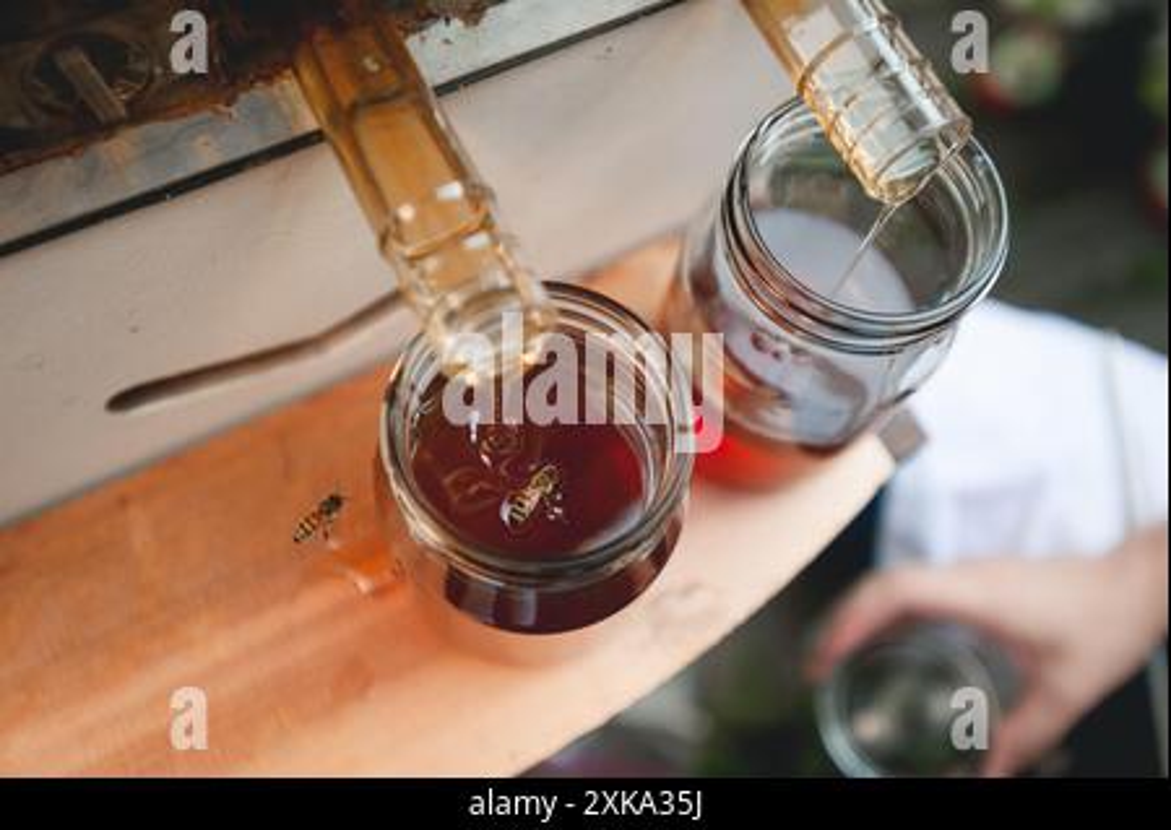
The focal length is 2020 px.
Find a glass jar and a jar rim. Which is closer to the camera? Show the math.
Glass jar: at (828, 292), depth: about 60.1 cm
Jar rim: at (545, 568), depth: about 51.3 cm
Depths: 51.3 < 60.1
Closer: jar rim
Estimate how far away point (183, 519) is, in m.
0.61
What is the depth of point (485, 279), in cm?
45.3
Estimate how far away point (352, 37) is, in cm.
49.0
